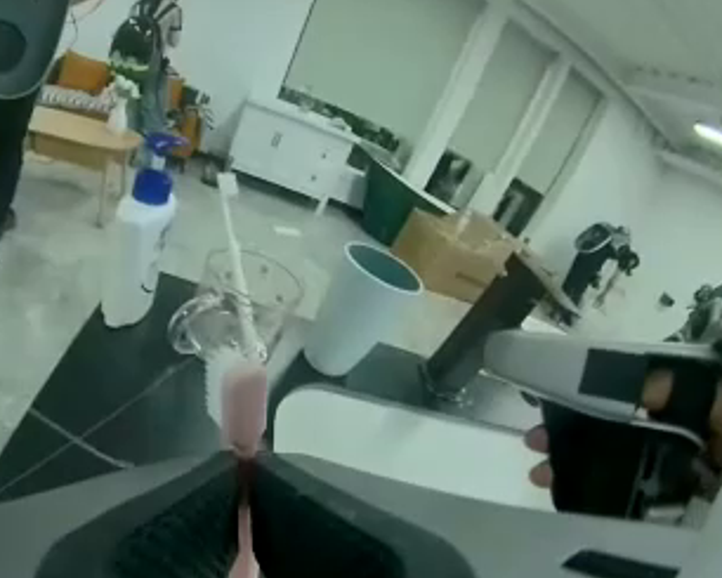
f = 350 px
### Tell me how far into the scene point column 189, row 336 sits, measured from the camera. Measure in cm. Answer in JSON.
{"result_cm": 27.9}

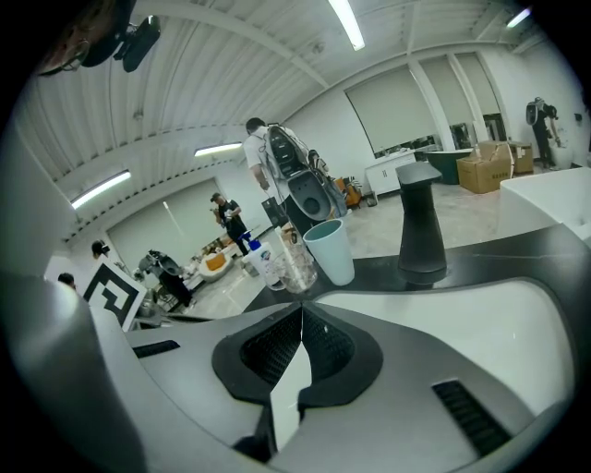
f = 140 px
### Tell me how far into the scene point column 223, row 272 sits, measured from the camera. Measure in cm. Answer in JSON.
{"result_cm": 310.6}

